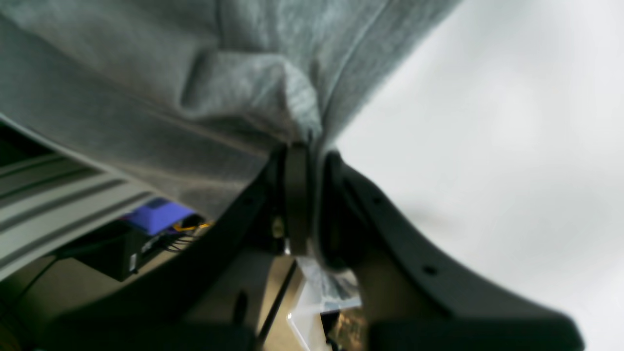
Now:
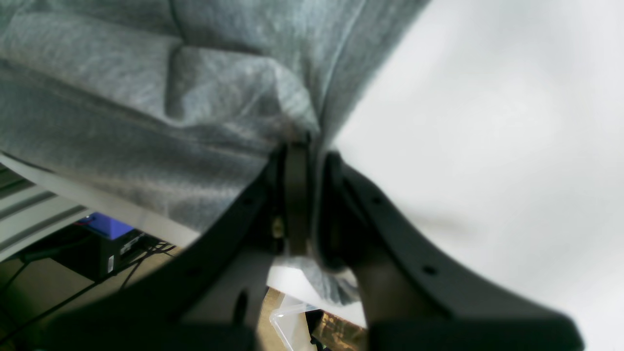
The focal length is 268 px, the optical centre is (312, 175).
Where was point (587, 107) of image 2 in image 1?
out of view
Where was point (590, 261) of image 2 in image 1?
out of view
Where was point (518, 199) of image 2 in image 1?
out of view
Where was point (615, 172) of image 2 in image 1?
out of view
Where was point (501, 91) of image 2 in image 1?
out of view
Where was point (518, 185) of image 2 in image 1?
out of view
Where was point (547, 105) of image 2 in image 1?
out of view
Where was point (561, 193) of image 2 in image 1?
out of view
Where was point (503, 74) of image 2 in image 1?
out of view
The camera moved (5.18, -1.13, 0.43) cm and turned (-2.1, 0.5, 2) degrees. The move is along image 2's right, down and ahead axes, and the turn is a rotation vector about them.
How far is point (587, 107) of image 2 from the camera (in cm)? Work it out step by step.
In image 1: out of view, so can't triangulate
Estimated depth ~ 9.1 cm
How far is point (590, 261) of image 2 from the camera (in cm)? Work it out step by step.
In image 1: out of view, so can't triangulate
Estimated depth ~ 11.1 cm
